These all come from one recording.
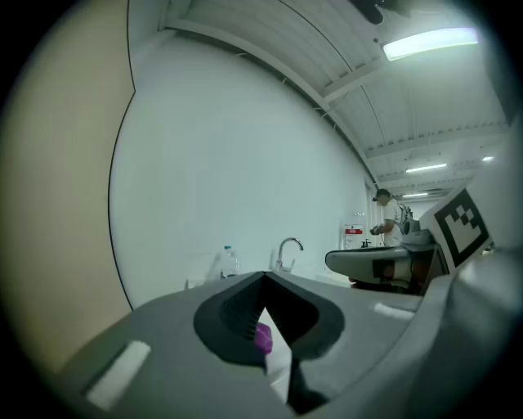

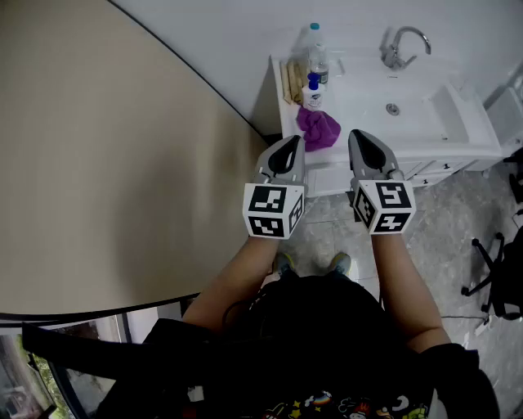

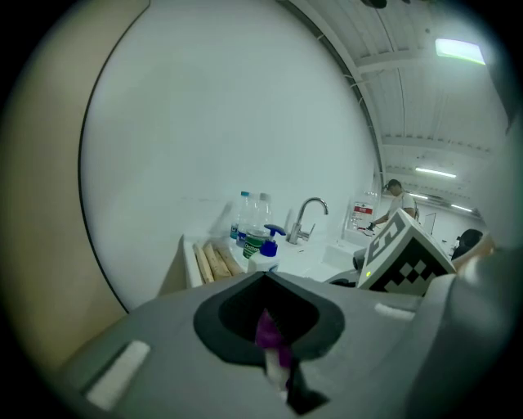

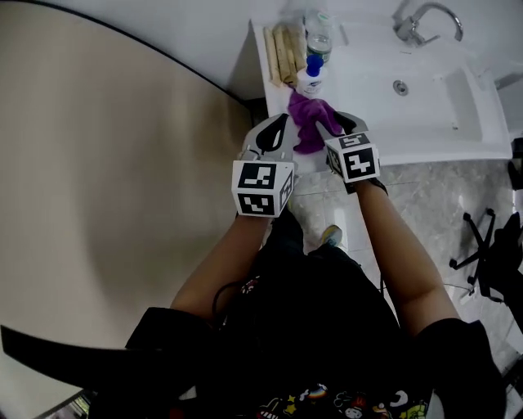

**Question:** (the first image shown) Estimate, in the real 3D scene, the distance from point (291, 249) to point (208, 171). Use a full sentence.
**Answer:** The 3D distance between point (291, 249) and point (208, 171) comes to 29.1 inches.

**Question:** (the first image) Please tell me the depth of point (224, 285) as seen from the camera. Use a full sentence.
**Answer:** Measured from the camera, point (224, 285) is 3.1 inches away.

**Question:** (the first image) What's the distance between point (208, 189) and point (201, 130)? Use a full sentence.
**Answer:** The 3D distance between point (208, 189) and point (201, 130) comes to 13.5 inches.

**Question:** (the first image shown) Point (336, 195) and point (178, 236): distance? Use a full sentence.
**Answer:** Taking depth into account, point (336, 195) and point (178, 236) are 62.4 inches apart.

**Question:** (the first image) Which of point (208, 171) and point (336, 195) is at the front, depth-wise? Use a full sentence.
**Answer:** Looking at point (208, 171) and point (336, 195), the camera sits closer to point (208, 171).

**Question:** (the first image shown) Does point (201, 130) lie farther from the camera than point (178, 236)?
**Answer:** yes

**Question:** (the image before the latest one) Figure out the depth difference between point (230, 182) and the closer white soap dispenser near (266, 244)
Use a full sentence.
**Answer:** The depth gap between the white soap dispenser near (266, 244) and the farther point (230, 182) is 8.4 inches.

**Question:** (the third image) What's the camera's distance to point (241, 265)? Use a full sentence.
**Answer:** The distance from the camera to point (241, 265) is 12.1 inches.

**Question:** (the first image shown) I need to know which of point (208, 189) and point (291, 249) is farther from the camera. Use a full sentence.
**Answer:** Between point (208, 189) and point (291, 249), the one lying at greater depth is point (291, 249).

